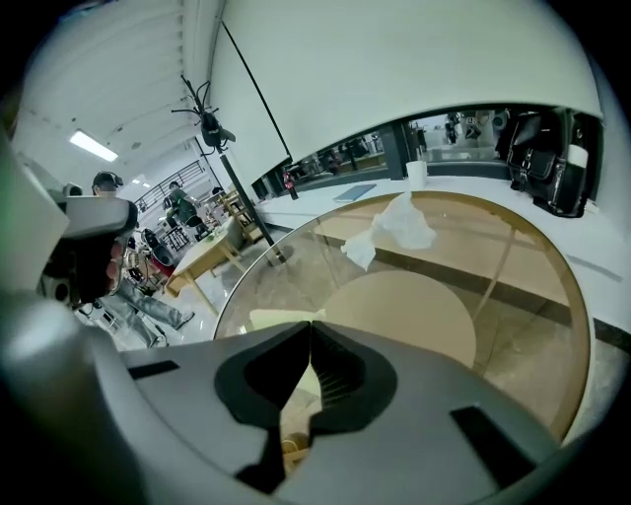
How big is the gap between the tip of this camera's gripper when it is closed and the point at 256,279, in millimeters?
276

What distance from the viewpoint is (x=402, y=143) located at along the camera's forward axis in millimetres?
588

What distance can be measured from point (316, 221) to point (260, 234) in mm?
1766

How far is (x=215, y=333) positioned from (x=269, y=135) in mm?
1553

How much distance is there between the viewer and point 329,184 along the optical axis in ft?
3.909

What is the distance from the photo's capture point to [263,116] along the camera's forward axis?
1026 mm

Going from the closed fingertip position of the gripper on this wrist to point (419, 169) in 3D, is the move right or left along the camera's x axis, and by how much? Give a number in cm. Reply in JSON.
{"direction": "right", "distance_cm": 43.0}

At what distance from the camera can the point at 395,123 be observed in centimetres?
52.7

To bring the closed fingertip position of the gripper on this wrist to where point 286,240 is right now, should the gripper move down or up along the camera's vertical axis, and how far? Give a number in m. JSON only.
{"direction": "up", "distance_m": 0.083}

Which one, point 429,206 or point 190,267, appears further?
point 190,267

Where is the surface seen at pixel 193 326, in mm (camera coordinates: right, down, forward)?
(-1100, 704, 1058)

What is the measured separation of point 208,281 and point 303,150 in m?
1.830

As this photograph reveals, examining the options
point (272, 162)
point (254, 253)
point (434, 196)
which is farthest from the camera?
point (254, 253)

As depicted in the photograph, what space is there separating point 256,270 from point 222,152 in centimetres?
110.4

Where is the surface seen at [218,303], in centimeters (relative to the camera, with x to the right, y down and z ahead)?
(-87.3, 48.6, 118.9)

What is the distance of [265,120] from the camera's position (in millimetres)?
1046

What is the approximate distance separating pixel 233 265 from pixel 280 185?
125.7 cm

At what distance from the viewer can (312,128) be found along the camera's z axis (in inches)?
31.50

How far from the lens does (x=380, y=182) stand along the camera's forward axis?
74.5 cm

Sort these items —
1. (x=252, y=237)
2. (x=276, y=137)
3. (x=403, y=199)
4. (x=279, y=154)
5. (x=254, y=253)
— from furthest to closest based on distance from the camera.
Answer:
(x=252, y=237) > (x=254, y=253) > (x=279, y=154) > (x=276, y=137) > (x=403, y=199)

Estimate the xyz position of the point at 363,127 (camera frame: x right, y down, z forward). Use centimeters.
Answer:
(24.1, -59.5, 58.3)

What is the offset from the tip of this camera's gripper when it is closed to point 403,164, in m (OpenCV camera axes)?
(0.466, -0.492, 0.523)

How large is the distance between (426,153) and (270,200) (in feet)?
6.554

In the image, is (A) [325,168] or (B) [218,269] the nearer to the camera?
(A) [325,168]

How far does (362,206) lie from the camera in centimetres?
45.3

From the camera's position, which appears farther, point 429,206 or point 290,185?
point 290,185

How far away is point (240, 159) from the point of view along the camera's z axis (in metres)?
2.058
